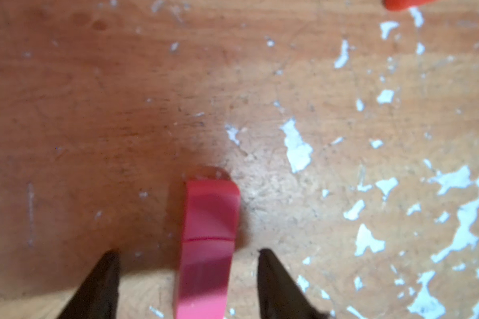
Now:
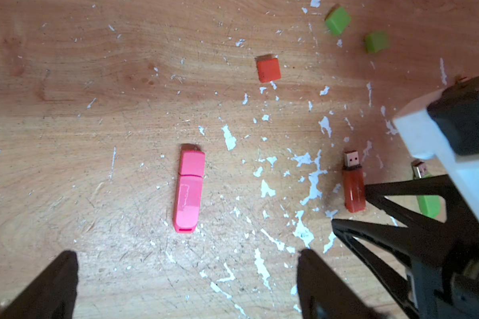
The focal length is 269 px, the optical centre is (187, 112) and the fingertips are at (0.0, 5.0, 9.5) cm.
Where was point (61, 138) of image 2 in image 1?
out of view
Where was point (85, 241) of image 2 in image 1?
out of view
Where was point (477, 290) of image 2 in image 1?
out of view
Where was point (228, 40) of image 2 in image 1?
out of view
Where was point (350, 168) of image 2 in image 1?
out of view
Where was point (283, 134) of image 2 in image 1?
[421, 130]
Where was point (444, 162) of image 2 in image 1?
out of view
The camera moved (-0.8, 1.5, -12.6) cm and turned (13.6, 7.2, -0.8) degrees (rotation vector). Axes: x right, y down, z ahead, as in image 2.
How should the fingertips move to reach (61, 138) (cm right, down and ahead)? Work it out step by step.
Same point in image 1: out of view, so can't triangulate
Depth by eye ~ 18.7 cm
Right of the camera = (x - centre x) * depth / focal length = (61 - 187) * 18.7 / 269 = -8.8 cm
Down from the camera = (y - centre y) * depth / focal length = (138 - 112) * 18.7 / 269 = 1.8 cm
Offset = (right, down, depth) - fingertips = (-8.8, 1.8, 18.7) - (0.0, 5.0, 9.5) = (-8.8, -3.2, 9.2) cm
Would the fingertips close on that exact spot? no
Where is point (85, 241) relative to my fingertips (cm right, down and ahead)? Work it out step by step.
Same point in image 1: out of view, so can't triangulate
Depth by eye ~ 19.3 cm
Right of the camera ~ -7.3 cm
Down from the camera ~ 8.7 cm
Offset = (right, down, depth) - fingertips = (-7.3, 8.7, 19.3) - (0.0, 5.0, 9.5) = (-7.3, 3.7, 9.8) cm
Would the fingertips close on that exact spot? no
